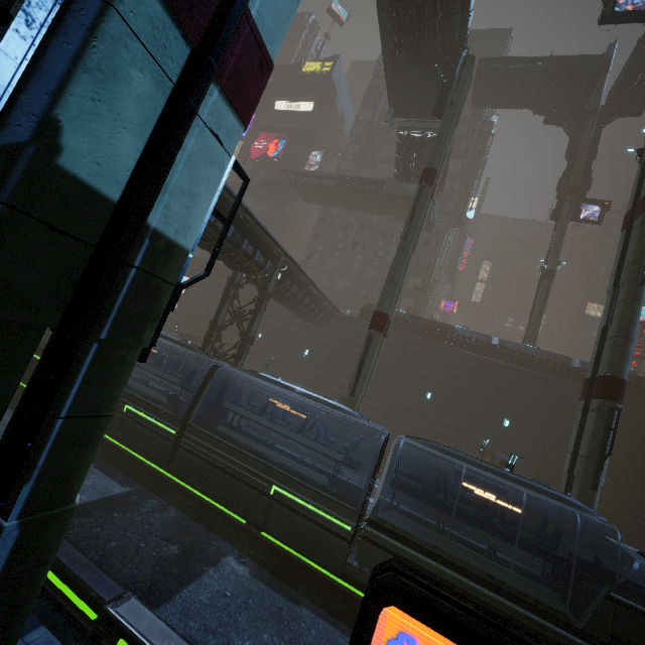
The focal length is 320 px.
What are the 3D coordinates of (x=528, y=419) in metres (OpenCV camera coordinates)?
(16.27, 7.68, 25.45)

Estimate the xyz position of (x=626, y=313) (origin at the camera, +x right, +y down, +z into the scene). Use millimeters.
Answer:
(13353, -376, 14172)

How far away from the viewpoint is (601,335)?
49.7ft

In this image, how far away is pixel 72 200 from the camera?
3004 millimetres

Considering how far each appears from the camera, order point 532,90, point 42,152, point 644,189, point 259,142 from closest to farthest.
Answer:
point 42,152
point 644,189
point 532,90
point 259,142

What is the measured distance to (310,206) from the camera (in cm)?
6141

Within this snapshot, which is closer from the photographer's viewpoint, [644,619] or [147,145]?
[147,145]

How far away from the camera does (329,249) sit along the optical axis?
47.2 metres

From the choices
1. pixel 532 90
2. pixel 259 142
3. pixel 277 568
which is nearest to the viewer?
pixel 277 568

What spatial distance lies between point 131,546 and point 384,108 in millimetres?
59275

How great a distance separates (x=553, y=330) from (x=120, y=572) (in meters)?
91.2

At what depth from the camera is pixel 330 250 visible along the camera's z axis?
47.2 metres

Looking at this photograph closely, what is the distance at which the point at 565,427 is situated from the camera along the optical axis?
2444 cm

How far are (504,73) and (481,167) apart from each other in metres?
13.0

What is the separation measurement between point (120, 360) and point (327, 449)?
31.8ft

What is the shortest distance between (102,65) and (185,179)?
50.3 inches

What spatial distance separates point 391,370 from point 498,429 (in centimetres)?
957

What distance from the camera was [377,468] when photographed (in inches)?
496

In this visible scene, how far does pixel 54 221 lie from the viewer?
2.93 meters

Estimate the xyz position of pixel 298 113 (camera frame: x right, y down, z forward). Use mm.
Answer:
(-4018, -35482, 54719)

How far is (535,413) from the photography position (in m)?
25.2

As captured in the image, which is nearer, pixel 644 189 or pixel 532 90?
pixel 644 189

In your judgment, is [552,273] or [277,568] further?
[552,273]
